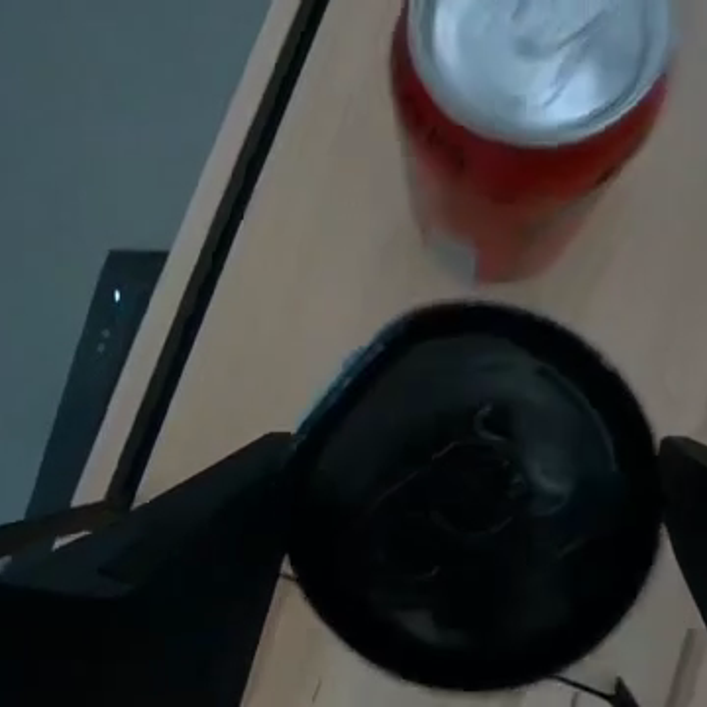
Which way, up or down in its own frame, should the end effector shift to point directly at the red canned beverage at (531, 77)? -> up
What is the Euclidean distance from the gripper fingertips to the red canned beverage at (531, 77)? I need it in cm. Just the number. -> 7.7
